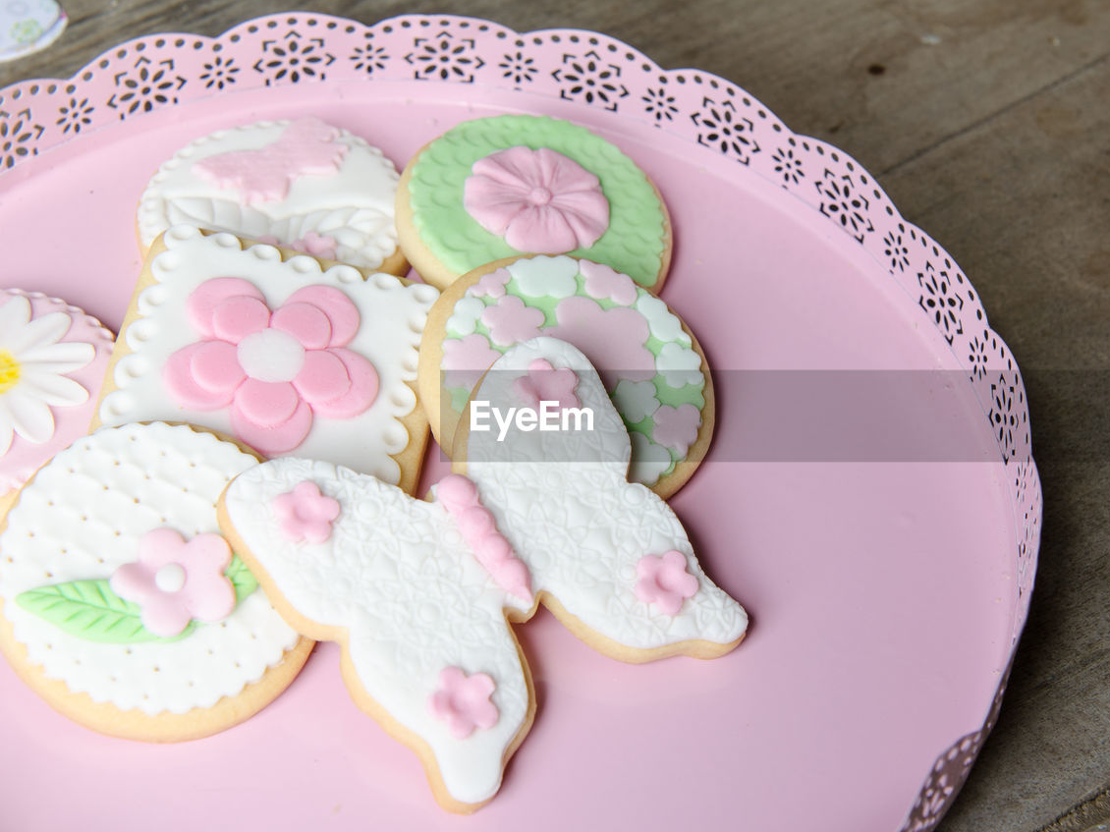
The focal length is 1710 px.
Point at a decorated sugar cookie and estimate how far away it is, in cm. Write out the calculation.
Pixel: (479, 568)
Opposite edges: (275, 602), (687, 537)
Size in pixels = sqrt((687 - 275)^2 + (602 - 537)^2) = 417 px
Real size ≈ 8.7 cm
Distance = focal length * real size / size in pixels = 1710 * 8.7 / 417 = 35.7 cm
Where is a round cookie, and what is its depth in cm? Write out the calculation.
Pixel: (600, 331)
Opposite edges: (436, 304), (713, 405)
Size in pixels = sqrt((713 - 436)^2 + (405 - 304)^2) = 295 px
Real size ≈ 6.9 cm
Distance = focal length * real size / size in pixels = 1710 * 6.9 / 295 = 40.0 cm
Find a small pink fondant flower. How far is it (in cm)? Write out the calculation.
Pixel: (270, 360)
Opposite edges: (175, 353), (378, 378)
Size in pixels = sqrt((378 - 175)^2 + (378 - 353)^2) = 205 px
Real size ≈ 4.6 cm
Distance = focal length * real size / size in pixels = 1710 * 4.6 / 205 = 38.4 cm
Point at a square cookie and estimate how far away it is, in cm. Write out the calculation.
Pixel: (275, 354)
Opposite edges: (127, 313), (416, 392)
Size in pixels = sqrt((416 - 127)^2 + (392 - 313)^2) = 300 px
Real size ≈ 6.8 cm
Distance = focal length * real size / size in pixels = 1710 * 6.8 / 300 = 38.8 cm
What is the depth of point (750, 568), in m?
0.390
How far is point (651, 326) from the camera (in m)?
0.404
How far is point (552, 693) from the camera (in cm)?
37.0
